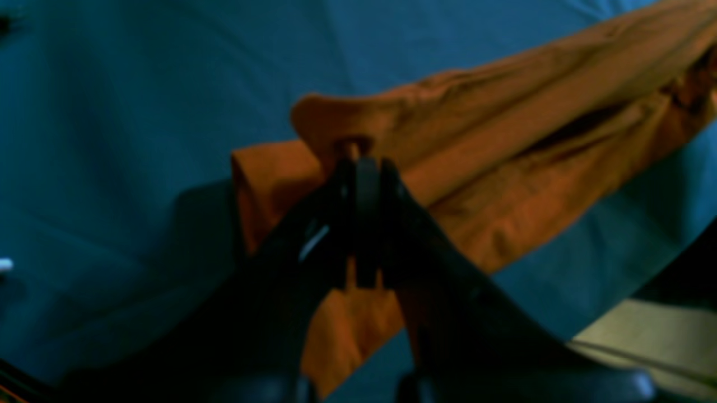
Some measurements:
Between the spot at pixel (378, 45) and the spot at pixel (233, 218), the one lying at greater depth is the spot at pixel (378, 45).
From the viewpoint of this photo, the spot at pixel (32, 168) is 15.3 centimeters away.
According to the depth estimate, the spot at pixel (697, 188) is 30.9 centimeters from the camera.
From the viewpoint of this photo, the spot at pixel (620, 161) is 24.9 centimeters away.
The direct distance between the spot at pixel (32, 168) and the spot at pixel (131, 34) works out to 8.7 centimeters.
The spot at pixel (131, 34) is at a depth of 16.6 centimeters.
